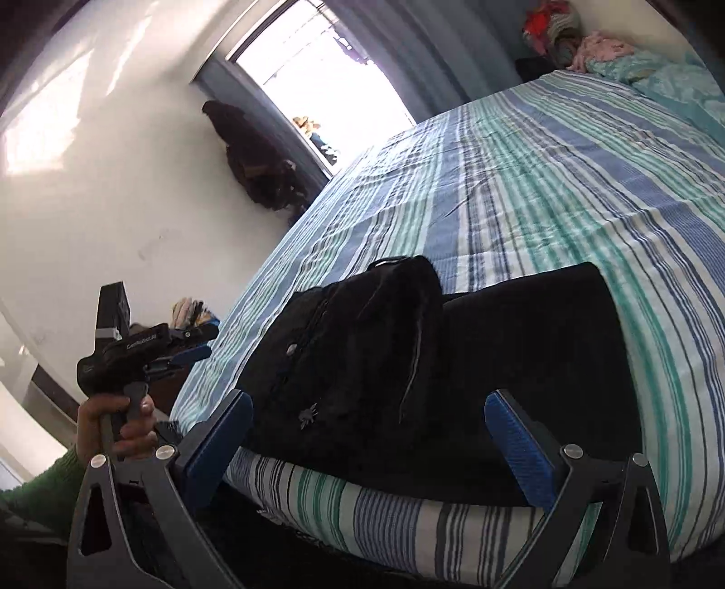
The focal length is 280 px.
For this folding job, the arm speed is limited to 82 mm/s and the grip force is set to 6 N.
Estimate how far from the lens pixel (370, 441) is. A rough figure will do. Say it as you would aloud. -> twenty-one centimetres
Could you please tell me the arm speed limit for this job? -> The arm speed is limited to 82 mm/s.
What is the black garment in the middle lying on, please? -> A bed with a striped sheet
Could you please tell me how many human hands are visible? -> One hand
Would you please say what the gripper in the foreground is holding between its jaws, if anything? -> Nothing, its jaws are open
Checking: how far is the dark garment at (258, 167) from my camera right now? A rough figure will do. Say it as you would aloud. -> two hundred fifteen centimetres
